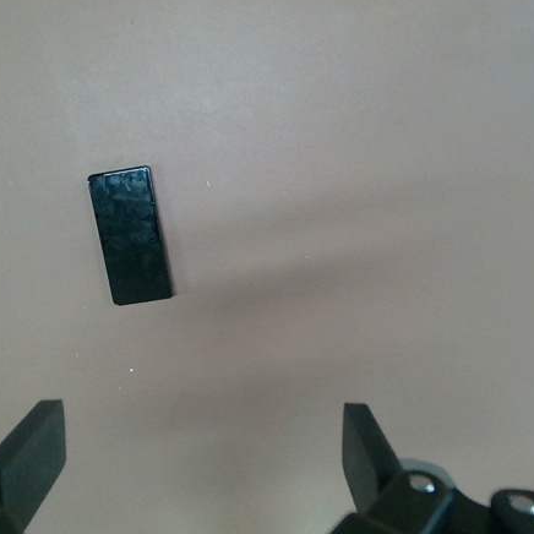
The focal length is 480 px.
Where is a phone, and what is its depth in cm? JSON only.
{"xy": [123, 194], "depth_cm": 54.3}
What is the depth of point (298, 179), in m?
0.548
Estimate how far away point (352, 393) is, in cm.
59.8
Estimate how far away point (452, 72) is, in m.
0.527
